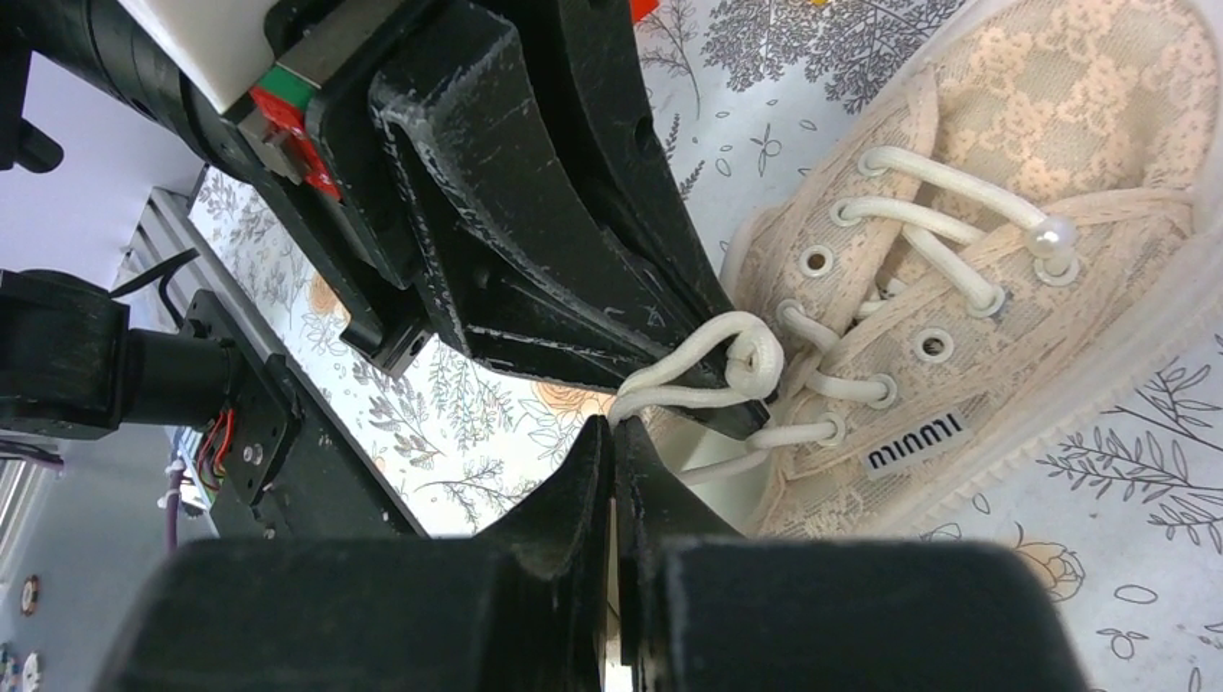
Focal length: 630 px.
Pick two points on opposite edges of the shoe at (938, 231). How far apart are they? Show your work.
Physical size ≈ 9.4 cm
Endpoints: (845, 139), (1111, 401)
Size in the image = √((1111 − 845)² + (401 − 139)²) = 373 px
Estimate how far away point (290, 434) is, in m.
0.393
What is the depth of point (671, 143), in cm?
26.9
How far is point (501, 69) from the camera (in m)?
0.088
